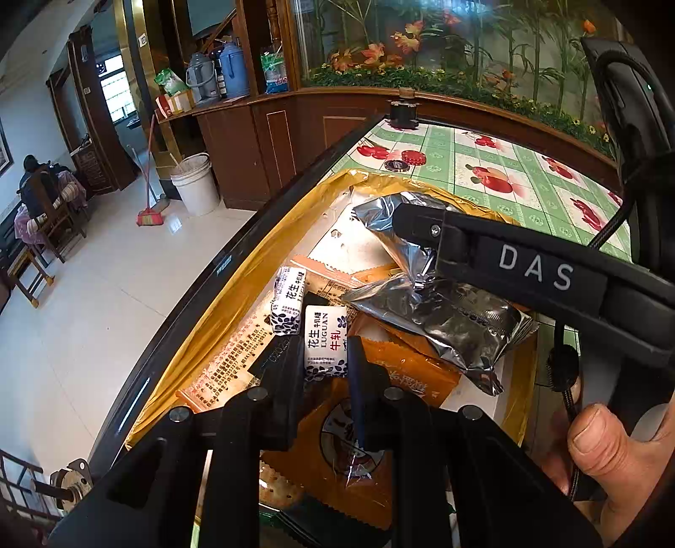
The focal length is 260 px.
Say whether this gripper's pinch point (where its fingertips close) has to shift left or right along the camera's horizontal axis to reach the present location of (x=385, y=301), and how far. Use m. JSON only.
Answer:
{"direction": "right", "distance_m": 0.032}

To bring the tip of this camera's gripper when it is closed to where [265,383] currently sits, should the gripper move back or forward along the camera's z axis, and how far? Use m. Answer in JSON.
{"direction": "back", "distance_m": 0.042}

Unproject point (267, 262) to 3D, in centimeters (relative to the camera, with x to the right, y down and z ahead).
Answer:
(-4.0, -1.0, 17.9)

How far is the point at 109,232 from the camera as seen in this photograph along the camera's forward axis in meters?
1.813

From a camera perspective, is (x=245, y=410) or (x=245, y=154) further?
(x=245, y=154)

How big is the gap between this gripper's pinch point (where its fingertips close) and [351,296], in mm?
30

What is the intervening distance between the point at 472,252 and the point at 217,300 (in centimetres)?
13.6

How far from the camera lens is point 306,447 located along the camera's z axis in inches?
3.94

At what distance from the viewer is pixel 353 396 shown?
0.270 ft

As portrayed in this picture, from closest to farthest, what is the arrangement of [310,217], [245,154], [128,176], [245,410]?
[245,410] → [310,217] → [245,154] → [128,176]

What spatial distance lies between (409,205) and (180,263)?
1559 millimetres

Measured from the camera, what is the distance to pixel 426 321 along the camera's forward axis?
0.115 m

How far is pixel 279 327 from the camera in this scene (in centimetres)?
12.9

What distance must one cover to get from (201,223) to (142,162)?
7.924 ft

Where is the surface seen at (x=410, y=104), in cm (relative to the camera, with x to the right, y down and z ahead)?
(18.0, -36.1, 43.7)

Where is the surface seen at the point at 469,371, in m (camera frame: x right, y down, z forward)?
(0.063, 0.041, 0.095)

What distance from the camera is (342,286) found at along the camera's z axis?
15.3 cm

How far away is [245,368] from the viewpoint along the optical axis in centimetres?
12.0

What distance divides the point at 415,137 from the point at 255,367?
48.7cm

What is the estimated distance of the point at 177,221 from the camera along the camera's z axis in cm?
170.7

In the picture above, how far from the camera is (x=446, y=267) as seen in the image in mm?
70

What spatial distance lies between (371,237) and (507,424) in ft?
0.618

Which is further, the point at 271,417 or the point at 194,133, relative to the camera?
the point at 194,133

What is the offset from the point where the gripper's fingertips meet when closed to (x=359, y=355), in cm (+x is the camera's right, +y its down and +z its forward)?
(1.4, -0.3, -2.8)

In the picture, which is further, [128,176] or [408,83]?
[128,176]

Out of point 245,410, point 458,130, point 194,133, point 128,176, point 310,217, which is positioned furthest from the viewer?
point 128,176

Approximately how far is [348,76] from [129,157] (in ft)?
10.533
